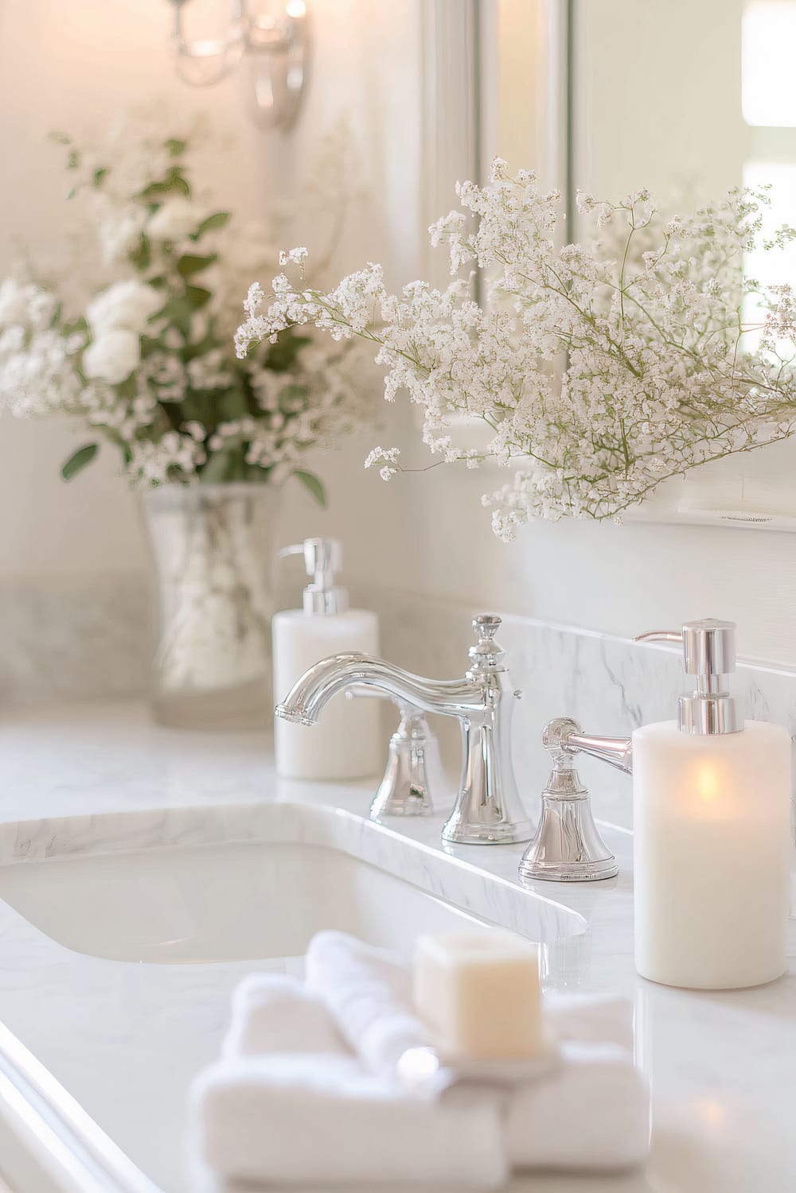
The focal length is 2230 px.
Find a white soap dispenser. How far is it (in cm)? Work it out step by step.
Position in the image: (307, 648)
Edge pixels: (317, 538), (331, 777)
Apparent size = √((331 - 317)² + (777 - 538)²) = 239 px
True size ≈ 18.1 cm
Distance from the camera = focal length · true size / apparent size = 2230 · 18.1 / 239 = 168.9 cm
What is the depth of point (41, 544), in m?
2.09
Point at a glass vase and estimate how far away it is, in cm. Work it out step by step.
Position in the image: (212, 603)
Edge pixels: (212, 486), (215, 727)
Apparent size = √((215 - 212)² + (727 - 486)²) = 241 px
True size ≈ 20.6 cm
Distance from the camera = focal length · true size / apparent size = 2230 · 20.6 / 241 = 190.6 cm
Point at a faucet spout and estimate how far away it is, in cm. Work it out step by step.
Position in the image: (447, 699)
Edge pixels: (343, 654), (531, 825)
Apparent size = √((531 - 343)² + (825 - 654)²) = 254 px
True size ≈ 17.0 cm
Distance from the camera = focal length · true size / apparent size = 2230 · 17.0 / 254 = 149.3 cm
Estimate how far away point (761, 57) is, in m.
1.40
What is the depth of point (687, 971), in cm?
118.0
